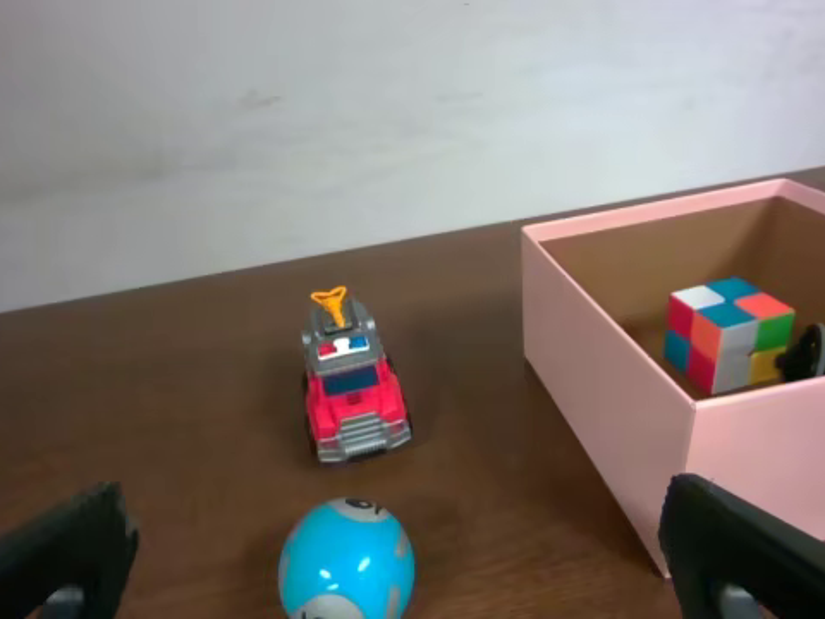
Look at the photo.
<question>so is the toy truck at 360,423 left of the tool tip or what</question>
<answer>yes</answer>
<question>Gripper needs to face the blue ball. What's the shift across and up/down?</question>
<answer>2.0 centimetres left; 11.9 centimetres down</answer>
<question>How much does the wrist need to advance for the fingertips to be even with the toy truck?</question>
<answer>approximately 19.4 centimetres</answer>
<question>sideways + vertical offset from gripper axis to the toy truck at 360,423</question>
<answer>2.4 centimetres left; 13.1 centimetres down</answer>
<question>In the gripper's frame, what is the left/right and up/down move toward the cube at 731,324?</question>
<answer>19.6 centimetres right; 8.0 centimetres down</answer>
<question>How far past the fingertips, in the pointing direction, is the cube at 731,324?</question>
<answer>approximately 22.2 centimetres</answer>
